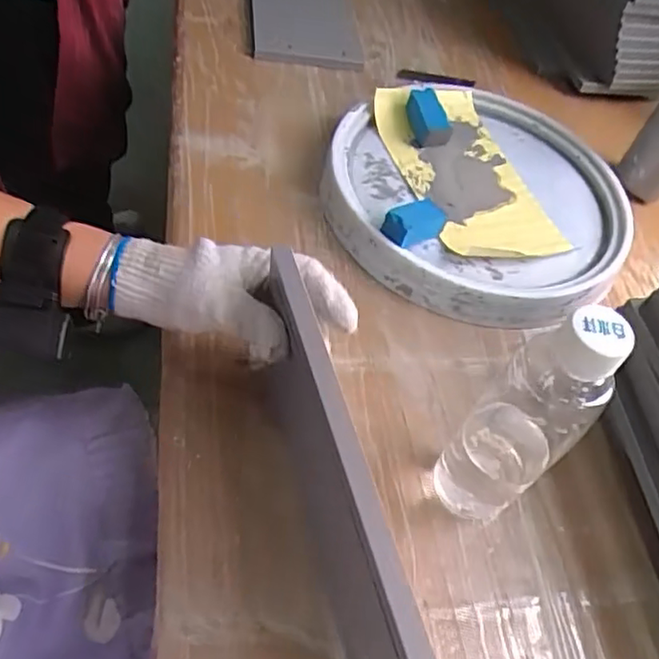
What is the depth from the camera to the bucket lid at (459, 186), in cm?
60.7
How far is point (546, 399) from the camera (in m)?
0.34
